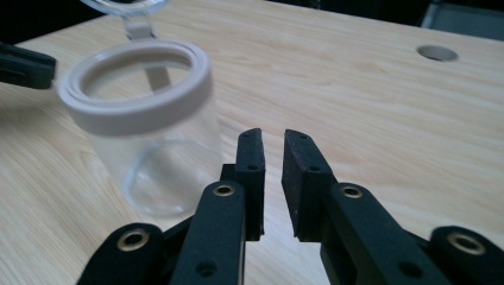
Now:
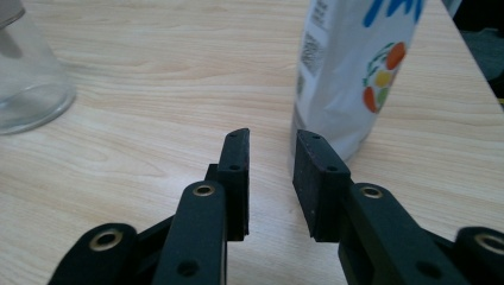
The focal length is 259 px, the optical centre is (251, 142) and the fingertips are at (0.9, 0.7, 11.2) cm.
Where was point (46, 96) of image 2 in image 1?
[197, 169]
